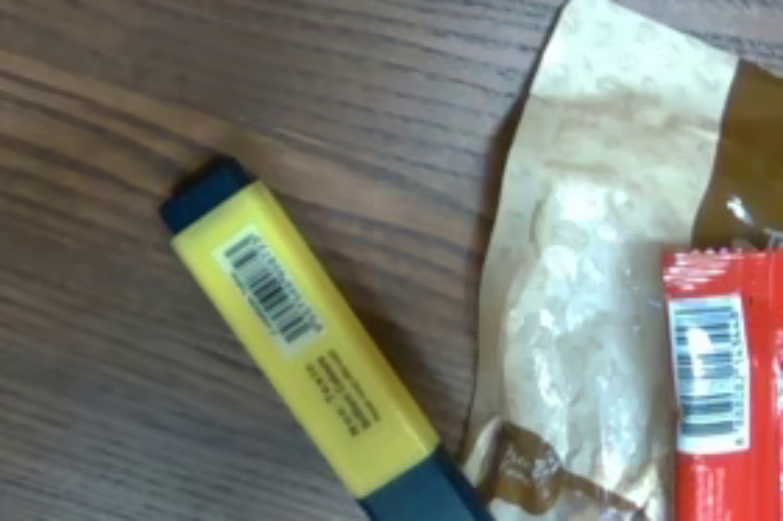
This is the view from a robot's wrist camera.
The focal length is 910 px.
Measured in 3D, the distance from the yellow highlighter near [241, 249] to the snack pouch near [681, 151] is 10.2 centimeters.
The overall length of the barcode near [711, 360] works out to 3.2 centimeters.
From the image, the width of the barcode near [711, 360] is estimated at 1.5 centimeters.
